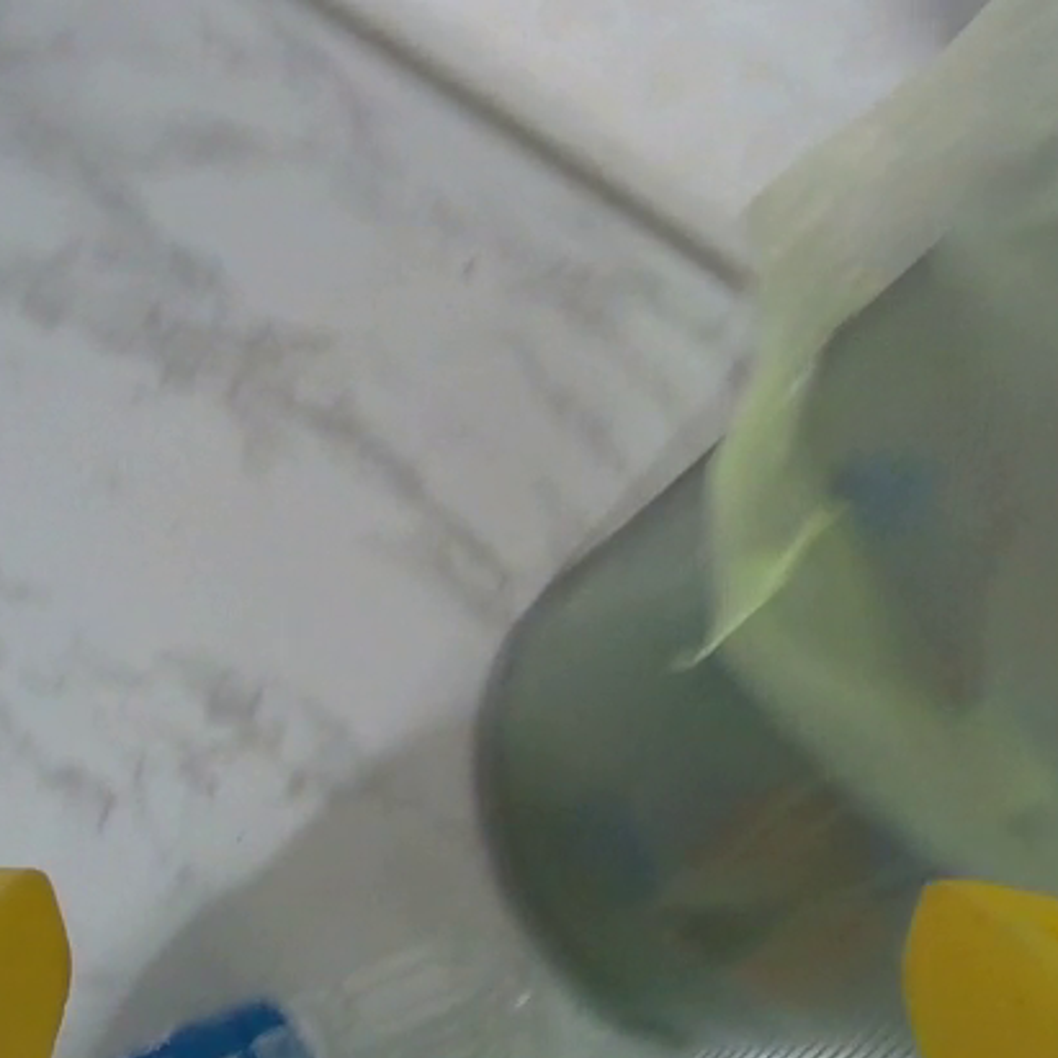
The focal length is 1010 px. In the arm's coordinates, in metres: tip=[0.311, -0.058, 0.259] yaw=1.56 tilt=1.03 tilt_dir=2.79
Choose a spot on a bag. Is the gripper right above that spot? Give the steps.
Bag: pixel (1007, 477)
Where the gripper would land: (87, 1014)
Offset right in the image ≈ 0.084 m
Offset up in the image ≈ 0.071 m
Image right, in the arm's axes = (cos(yaw), sin(yaw)) = (cos(1.56), sin(1.56)) = (0.011, 1.000)
Image up, in the arm's axes = (-sin(yaw), cos(yaw)) = (-1.000, 0.011)
Move = offset right * image right + offset up * image up = 0.084 * (0.011, 1.000) + 0.071 * (-1.000, 0.011) = (-0.070, 0.085) m
Target = tip + move = (0.311, -0.058) + (-0.070, 0.085) = (0.241, 0.027) m
Length of the move = sqrt((-0.070)^2 + 0.085^2) = 0.110 m
Lined up (within 0.02 m)? 0.110 >= 0.02, so no
